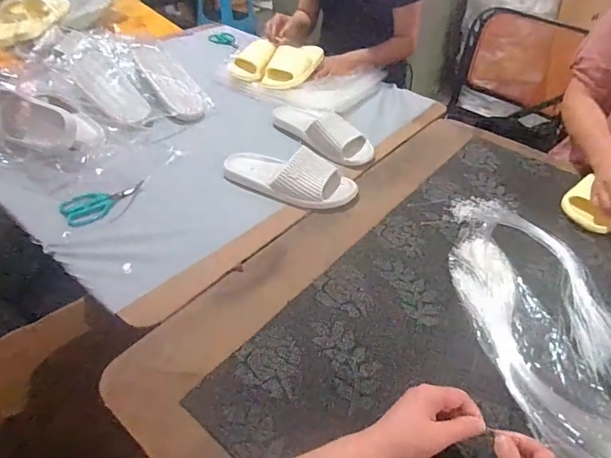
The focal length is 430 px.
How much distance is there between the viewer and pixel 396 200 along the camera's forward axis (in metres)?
0.857

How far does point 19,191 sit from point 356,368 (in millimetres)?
753

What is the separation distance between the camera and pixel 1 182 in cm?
87.2

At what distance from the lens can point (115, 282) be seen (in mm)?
697

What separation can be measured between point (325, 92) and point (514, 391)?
86.3 centimetres

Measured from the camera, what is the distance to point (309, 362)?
1.956 feet

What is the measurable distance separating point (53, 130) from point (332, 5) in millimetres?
985

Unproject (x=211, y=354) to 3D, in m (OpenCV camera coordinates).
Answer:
(-0.128, 0.173, 0.595)

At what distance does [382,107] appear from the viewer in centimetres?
117.2

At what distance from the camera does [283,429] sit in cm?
52.9

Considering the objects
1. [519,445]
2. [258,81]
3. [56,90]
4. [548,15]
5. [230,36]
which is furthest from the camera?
[548,15]

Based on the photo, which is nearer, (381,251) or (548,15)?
(381,251)

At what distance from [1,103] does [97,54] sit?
0.930 feet

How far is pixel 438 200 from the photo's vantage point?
850 millimetres

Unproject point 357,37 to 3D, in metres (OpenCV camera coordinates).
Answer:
(0.178, -0.654, 1.470)

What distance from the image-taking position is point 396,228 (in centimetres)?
79.5

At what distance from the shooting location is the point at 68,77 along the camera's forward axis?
1070 mm

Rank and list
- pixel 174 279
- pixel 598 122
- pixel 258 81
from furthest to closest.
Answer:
pixel 258 81
pixel 598 122
pixel 174 279

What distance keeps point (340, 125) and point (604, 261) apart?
1.853 ft

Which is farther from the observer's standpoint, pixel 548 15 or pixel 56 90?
pixel 548 15

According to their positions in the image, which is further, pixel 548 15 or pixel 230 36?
pixel 548 15

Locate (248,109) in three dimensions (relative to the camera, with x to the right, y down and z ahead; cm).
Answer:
(-17.4, -36.7, 132.9)

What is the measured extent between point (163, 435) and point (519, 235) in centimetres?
64.9
